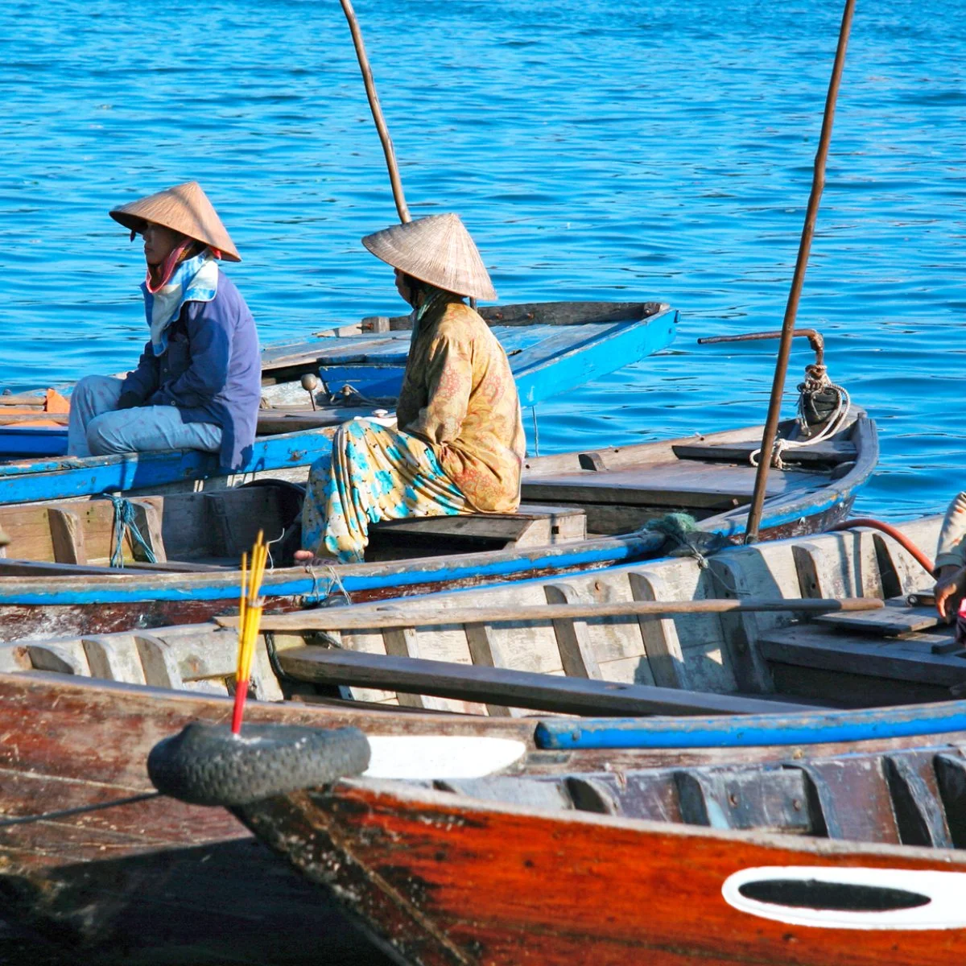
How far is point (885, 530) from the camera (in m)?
11.055
